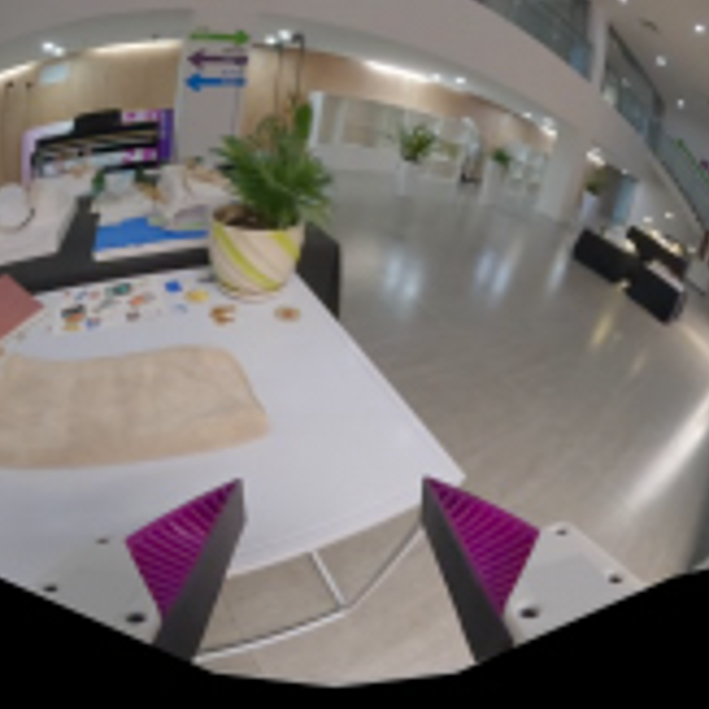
Prompt: At what distance from the camera does the towel at [119, 402] appear?
Response: About 0.407 meters

Prompt: So how far away from us is the potted plant at [267, 197] in this picture?
Response: About 0.569 meters

Prompt: From where this photo was taken, how far away is the spot at pixel [163, 102]?
Response: About 3.897 meters

Prompt: What depth would a depth sensor at the camera report for the white desk at [328, 402]?
Response: About 0.518 meters

Prompt: How far does the spot at pixel [328, 585] lie from the point of view of this shot?
Response: About 1.009 meters

Prompt: Which is the more distant of the spot at pixel [80, 89] and the spot at pixel [167, 184]?
Response: The spot at pixel [80, 89]

